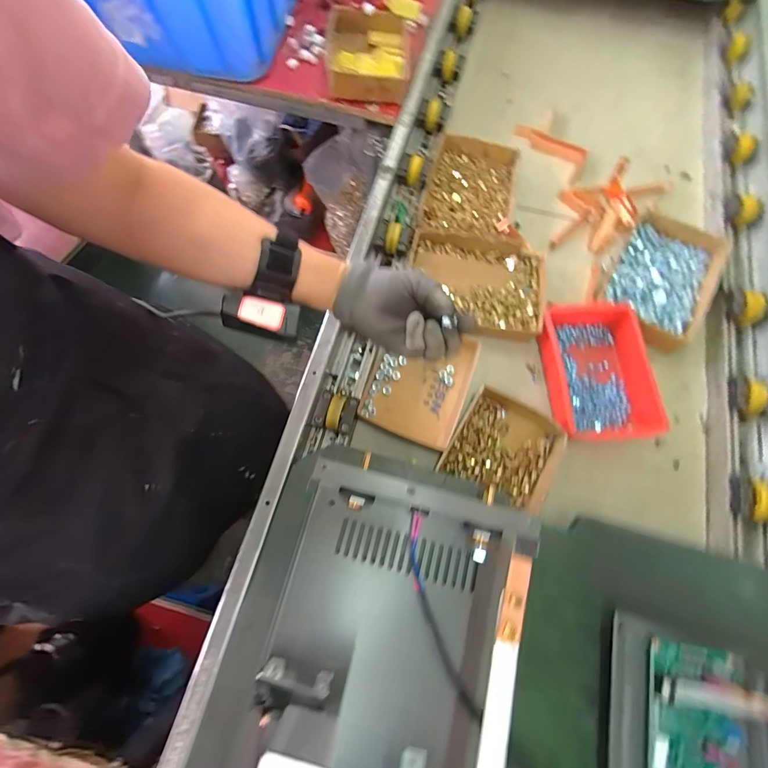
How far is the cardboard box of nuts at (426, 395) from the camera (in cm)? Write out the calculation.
Endpoints: (469, 337), (429, 449)
Real span ≈ 17.9 cm
Span in pixels = √((469 − 429)² + (449 − 337)²) = 119 px
Focal length ≈ 370 px
Distance from the camera = focal length × real span ÷ span in pixels = 370 × 17.9 ÷ 119 = 55.7 cm
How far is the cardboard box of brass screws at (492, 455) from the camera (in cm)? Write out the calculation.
Endpoints: (458, 424), (548, 475)
Real span ≈ 14.4 cm
Span in pixels = √((548 − 458)² + (475 − 424)²) = 103 px
Distance from the camera = focal length × real span ÷ span in pixels = 370 × 14.4 ÷ 103 = 51.7 cm
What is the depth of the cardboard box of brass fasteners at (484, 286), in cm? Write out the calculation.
Endpoints: (409, 262), (543, 288)
Real span ≈ 22.1 cm
Span in pixels = √((543 − 409)² + (288 − 262)²) = 136 px
Distance from the camera = focal length × real span ÷ span in pixels = 370 × 22.1 ÷ 136 = 60.1 cm
